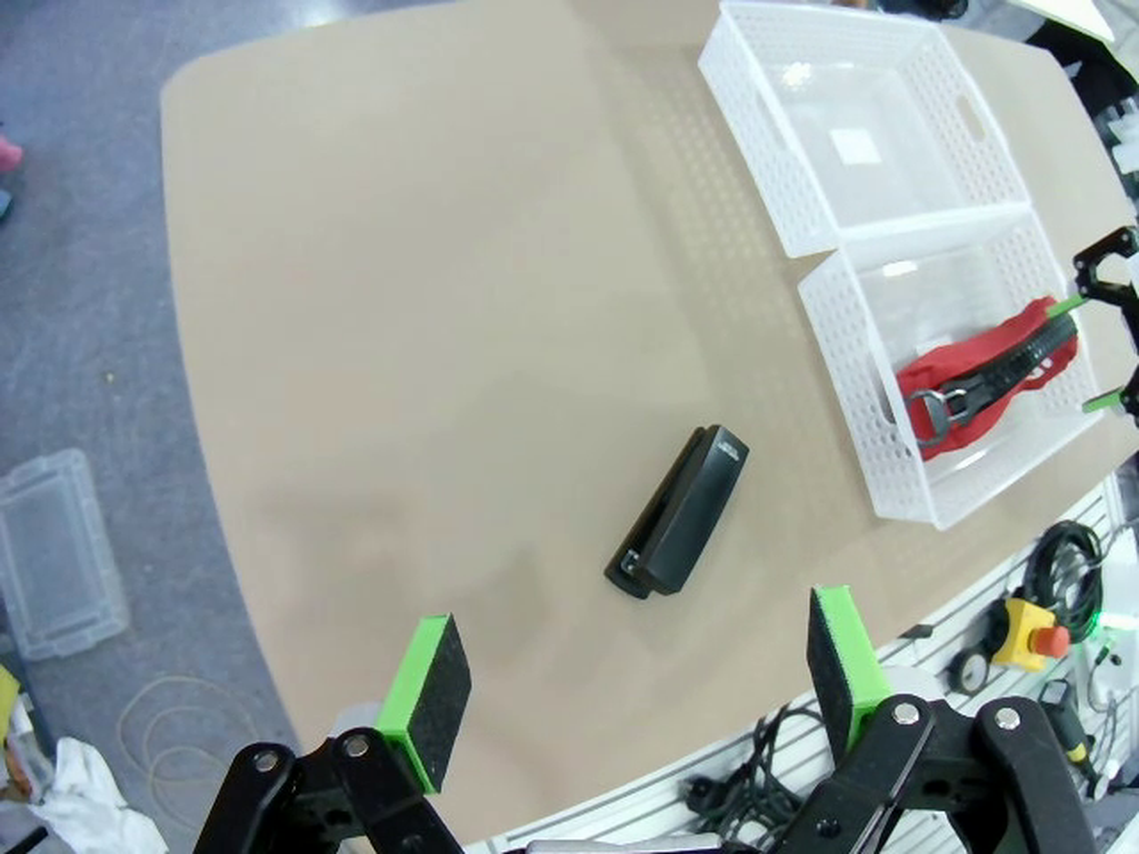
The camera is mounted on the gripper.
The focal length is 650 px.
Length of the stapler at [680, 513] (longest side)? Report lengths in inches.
4.7in.
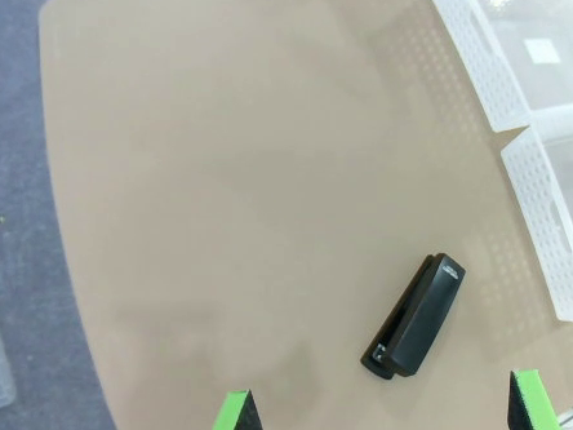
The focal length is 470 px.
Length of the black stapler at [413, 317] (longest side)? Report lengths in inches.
4.7in.
